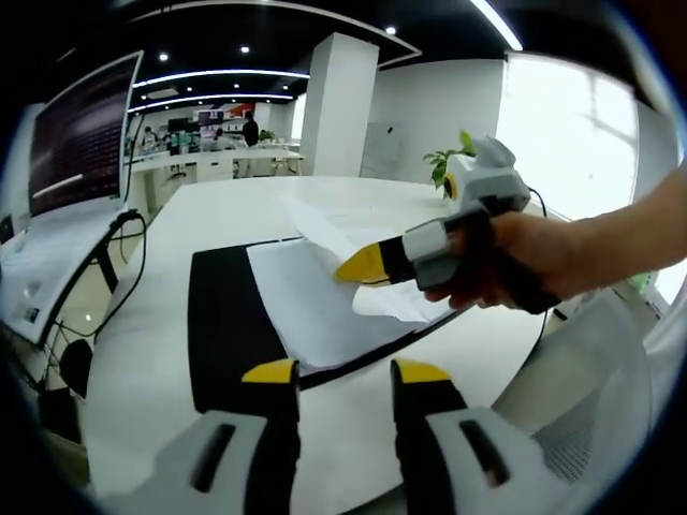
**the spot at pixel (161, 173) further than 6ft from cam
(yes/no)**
Yes.

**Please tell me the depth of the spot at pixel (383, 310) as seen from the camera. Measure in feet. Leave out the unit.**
1.0

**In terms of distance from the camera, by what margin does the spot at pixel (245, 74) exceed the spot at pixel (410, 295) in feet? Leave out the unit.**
11.6

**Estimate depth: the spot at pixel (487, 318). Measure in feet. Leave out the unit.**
1.1

